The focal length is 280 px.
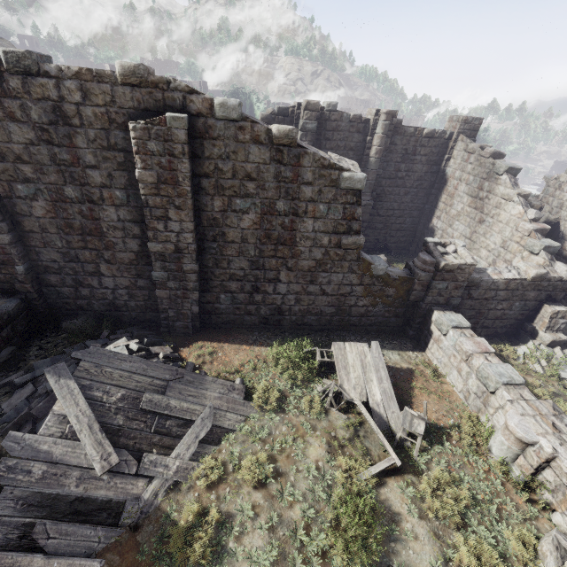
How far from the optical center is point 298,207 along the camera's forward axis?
844 cm

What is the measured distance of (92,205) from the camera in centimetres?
789

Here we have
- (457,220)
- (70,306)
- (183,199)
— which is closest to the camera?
(183,199)

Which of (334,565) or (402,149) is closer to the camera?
(334,565)

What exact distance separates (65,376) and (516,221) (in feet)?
55.6

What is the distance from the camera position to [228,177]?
25.6 ft

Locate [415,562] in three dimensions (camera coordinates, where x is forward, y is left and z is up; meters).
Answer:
(5.20, -2.41, -5.11)

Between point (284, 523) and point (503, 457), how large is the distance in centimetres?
545

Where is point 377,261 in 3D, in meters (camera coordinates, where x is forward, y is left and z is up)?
(9.84, -3.27, 0.75)

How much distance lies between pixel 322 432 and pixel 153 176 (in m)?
7.85

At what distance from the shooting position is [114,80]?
6.46 meters

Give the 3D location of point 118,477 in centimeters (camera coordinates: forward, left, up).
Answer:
(555, 324, -381)

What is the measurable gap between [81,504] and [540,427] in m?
9.65

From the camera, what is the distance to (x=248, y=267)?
30.7ft

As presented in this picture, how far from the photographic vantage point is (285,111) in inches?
593

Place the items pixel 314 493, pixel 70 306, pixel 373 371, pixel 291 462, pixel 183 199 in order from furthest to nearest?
pixel 70 306 > pixel 373 371 > pixel 183 199 > pixel 291 462 > pixel 314 493

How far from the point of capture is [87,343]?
8484 millimetres

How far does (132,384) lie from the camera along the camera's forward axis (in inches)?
263

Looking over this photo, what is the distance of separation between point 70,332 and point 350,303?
962cm

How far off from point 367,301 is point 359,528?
676 centimetres

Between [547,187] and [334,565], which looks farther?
[547,187]

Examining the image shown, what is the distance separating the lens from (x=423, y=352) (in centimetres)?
1063

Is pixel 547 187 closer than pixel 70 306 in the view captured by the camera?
No
